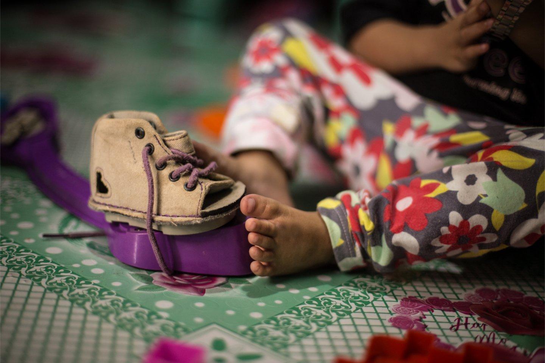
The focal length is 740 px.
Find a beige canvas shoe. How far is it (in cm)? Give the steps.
Position in the image: (156, 177)
Opposite edges: (91, 140), (230, 219)
Size in the image = √((230 - 91)² + (219 - 140)²) = 160 px
Physical size ≈ 10.5 cm
Depth = focal length · physical size / size in the image = 740 · 10.5 / 160 = 48.6 cm
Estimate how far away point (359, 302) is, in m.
0.490
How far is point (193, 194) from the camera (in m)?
0.477
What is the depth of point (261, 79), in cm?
66.3
